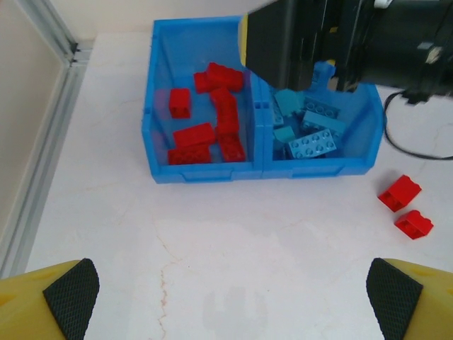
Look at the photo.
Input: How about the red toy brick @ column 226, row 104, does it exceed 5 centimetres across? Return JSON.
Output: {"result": false}
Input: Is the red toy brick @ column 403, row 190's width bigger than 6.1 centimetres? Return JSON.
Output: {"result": false}
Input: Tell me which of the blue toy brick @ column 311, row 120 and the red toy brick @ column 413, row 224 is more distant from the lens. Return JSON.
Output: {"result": "blue toy brick"}
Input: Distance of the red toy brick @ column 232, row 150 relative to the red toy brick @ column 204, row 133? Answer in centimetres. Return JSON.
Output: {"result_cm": 5.6}
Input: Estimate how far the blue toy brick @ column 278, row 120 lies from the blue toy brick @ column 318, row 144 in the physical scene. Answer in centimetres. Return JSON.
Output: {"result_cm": 8.0}
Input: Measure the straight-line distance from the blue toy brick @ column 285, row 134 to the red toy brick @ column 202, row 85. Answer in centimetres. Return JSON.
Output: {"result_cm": 17.2}
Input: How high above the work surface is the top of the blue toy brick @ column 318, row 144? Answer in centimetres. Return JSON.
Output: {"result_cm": 5.5}
